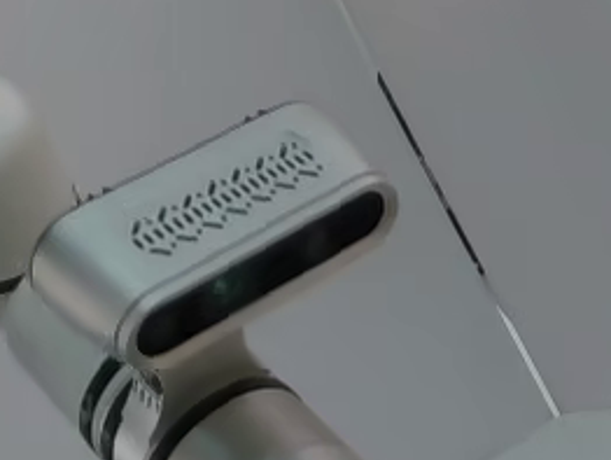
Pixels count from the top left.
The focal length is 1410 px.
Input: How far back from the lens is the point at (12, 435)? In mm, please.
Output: About 948 mm.
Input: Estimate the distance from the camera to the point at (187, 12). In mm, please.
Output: About 1017 mm.
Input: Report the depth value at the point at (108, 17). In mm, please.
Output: About 995 mm.
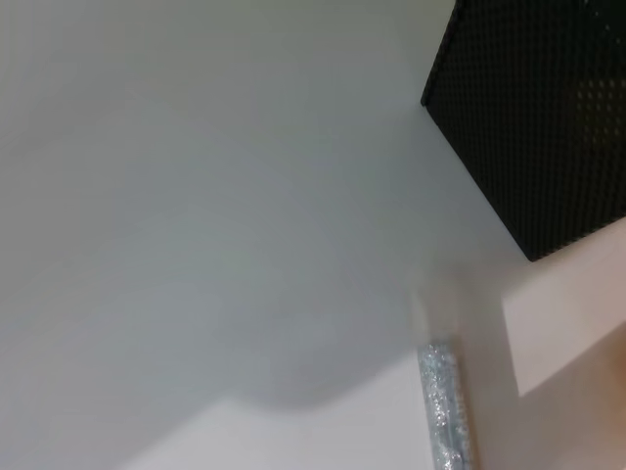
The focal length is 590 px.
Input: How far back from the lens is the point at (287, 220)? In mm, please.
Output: About 208 mm.
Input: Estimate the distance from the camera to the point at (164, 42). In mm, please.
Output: About 223 mm.
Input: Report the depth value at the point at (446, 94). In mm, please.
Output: About 194 mm.
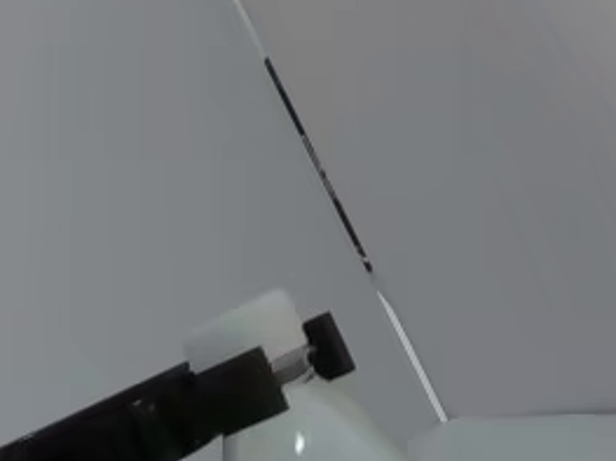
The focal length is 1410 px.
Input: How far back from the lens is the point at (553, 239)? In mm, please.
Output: About 839 mm.
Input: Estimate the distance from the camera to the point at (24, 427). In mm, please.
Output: About 894 mm.
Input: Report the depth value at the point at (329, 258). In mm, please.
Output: About 998 mm.
